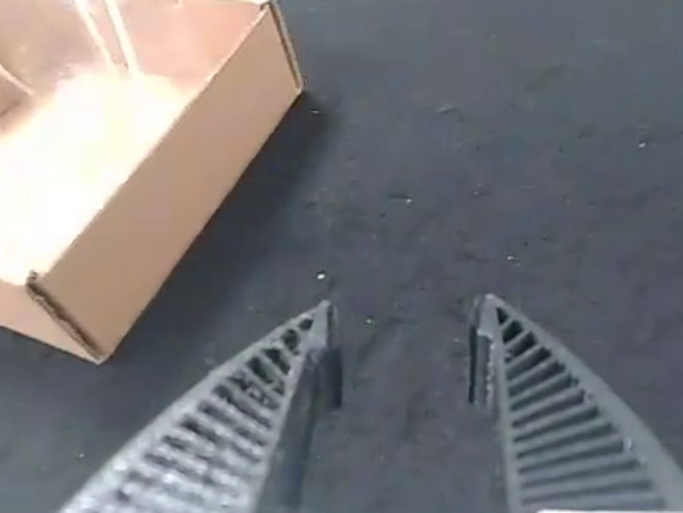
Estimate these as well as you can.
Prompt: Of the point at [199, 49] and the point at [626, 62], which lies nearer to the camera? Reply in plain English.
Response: The point at [626, 62] is closer to the camera.

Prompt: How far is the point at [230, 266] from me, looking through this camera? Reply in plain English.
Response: Depth: 26.5 cm.

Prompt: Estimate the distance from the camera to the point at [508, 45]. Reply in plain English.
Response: Roughly 29.1 cm from the viewpoint.

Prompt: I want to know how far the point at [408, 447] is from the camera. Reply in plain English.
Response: Its depth is about 21.3 cm.

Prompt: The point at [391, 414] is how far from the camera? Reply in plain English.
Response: The camera is 21.9 cm from the point at [391, 414].

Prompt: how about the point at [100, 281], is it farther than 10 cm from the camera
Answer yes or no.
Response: Yes.

